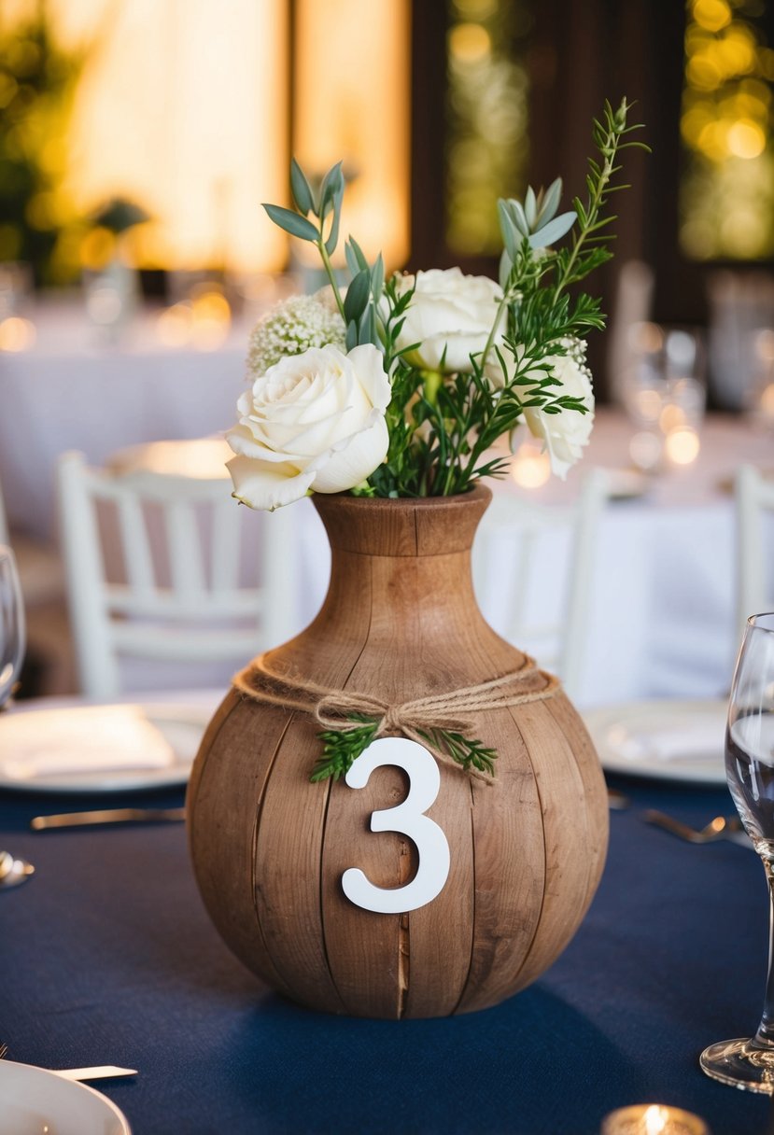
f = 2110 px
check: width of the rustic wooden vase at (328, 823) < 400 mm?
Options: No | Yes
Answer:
Yes
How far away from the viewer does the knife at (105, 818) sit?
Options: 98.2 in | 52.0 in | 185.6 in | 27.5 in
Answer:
52.0 in
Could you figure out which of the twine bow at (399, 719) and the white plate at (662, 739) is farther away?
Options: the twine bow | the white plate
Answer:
the white plate
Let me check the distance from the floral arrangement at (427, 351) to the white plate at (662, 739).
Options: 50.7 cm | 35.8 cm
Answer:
50.7 cm
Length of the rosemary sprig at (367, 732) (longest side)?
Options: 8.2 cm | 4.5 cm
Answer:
8.2 cm
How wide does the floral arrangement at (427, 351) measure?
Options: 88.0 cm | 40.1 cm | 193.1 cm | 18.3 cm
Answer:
18.3 cm
